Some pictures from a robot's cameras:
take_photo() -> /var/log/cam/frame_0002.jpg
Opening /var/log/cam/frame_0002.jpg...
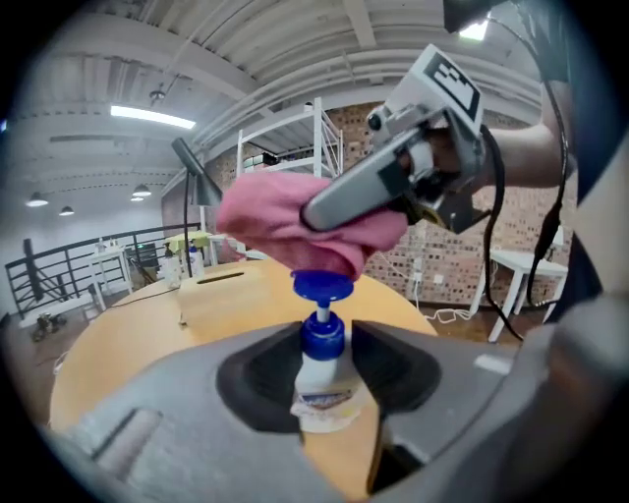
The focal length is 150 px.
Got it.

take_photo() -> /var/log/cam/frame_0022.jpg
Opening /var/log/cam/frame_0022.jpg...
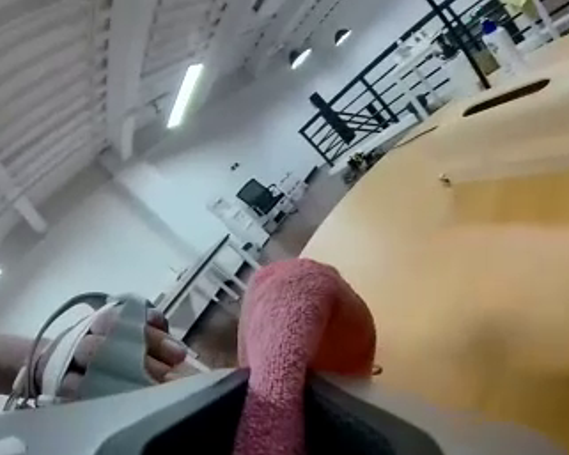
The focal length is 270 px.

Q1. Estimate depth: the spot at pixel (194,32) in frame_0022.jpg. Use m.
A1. 2.961

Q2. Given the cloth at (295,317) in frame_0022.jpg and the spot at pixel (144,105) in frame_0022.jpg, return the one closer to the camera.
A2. cloth at (295,317) in frame_0022.jpg

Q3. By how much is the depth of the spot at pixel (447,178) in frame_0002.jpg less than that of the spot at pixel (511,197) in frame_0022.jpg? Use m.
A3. 0.165

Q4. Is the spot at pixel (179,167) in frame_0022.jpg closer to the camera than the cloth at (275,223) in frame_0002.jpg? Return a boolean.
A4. false

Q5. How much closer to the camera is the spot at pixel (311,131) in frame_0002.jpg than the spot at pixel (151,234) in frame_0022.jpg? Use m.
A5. 2.475

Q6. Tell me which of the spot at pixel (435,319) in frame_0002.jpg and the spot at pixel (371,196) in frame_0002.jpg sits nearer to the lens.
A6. spot at pixel (371,196) in frame_0002.jpg

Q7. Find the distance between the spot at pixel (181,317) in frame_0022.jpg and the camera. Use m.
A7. 3.559

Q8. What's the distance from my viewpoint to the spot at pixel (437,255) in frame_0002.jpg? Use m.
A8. 1.243

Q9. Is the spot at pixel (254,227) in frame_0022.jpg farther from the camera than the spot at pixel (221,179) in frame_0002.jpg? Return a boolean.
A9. true

